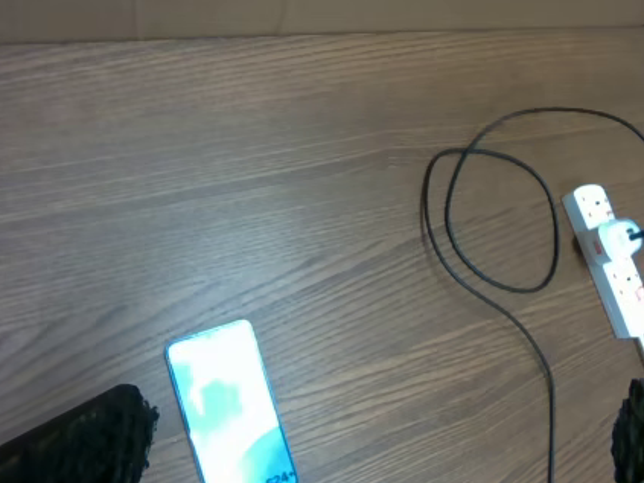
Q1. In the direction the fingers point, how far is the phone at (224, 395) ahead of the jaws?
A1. Only counting the approach direction, the phone at (224, 395) is forward of the fingertip plane by 26.1 centimetres.

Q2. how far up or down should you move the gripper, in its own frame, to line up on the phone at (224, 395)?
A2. The TCP, moving up or down in the gripper's own frame to center on the phone at (224, 395), needs to go 24.5 centimetres down.

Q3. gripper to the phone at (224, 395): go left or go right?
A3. In the photo, the phone at (224, 395) is found to the left of the gripper.

